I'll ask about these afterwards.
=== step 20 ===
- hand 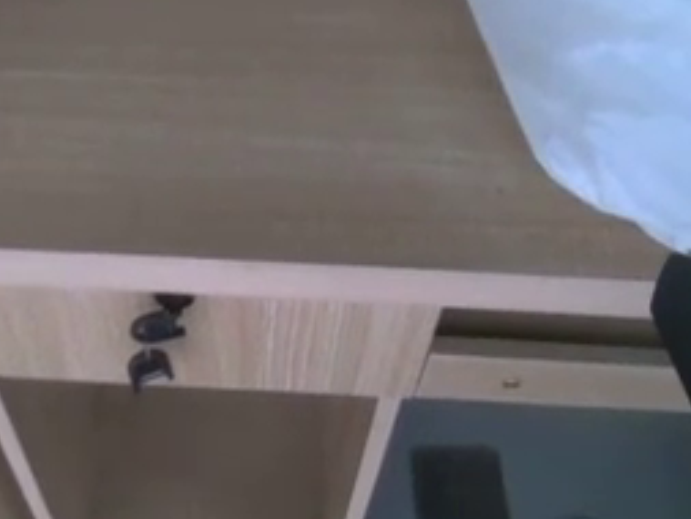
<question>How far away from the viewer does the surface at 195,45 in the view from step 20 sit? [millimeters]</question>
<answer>516</answer>
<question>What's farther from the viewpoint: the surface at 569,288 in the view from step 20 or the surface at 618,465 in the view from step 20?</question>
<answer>surface at 618,465 in the view from step 20</answer>
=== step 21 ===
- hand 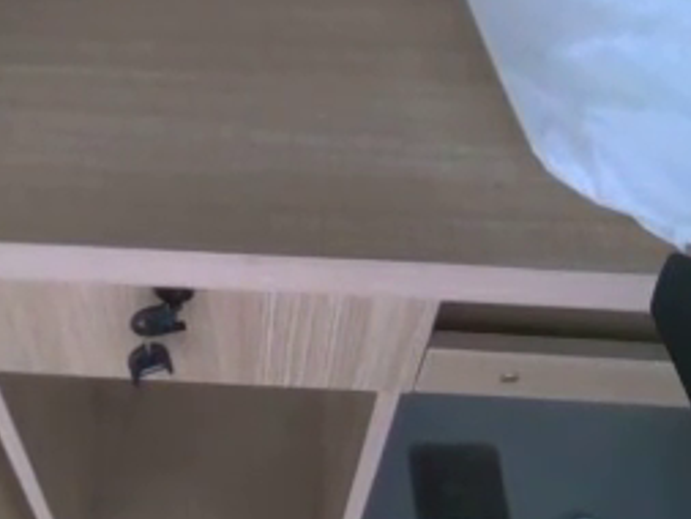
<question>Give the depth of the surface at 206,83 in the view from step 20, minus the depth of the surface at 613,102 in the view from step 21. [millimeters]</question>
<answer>72</answer>
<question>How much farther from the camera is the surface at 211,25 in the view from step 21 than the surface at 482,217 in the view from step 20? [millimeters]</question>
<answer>70</answer>
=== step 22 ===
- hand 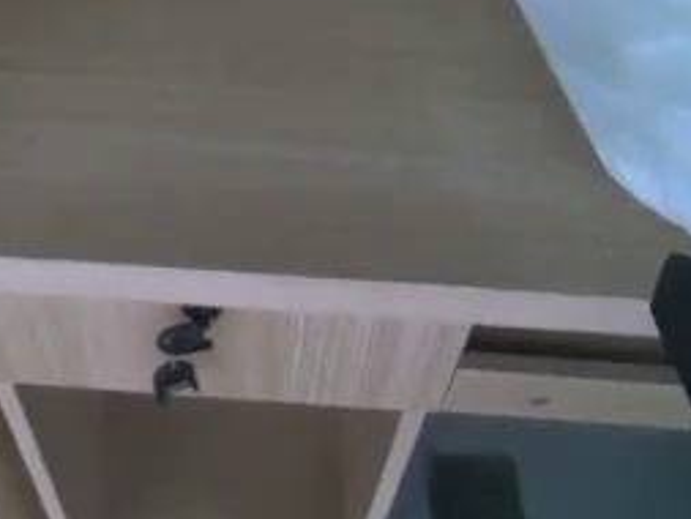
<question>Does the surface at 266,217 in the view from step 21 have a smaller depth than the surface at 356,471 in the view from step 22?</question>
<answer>Yes.</answer>
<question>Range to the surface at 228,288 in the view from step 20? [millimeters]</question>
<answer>430</answer>
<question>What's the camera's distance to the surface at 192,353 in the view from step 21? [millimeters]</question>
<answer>501</answer>
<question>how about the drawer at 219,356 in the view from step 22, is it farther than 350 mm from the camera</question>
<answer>Yes.</answer>
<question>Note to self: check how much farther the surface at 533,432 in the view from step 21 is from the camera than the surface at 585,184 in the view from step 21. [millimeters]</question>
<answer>709</answer>
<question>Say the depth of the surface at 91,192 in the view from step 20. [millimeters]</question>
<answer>438</answer>
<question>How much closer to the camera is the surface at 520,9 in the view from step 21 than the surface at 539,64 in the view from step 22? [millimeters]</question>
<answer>78</answer>
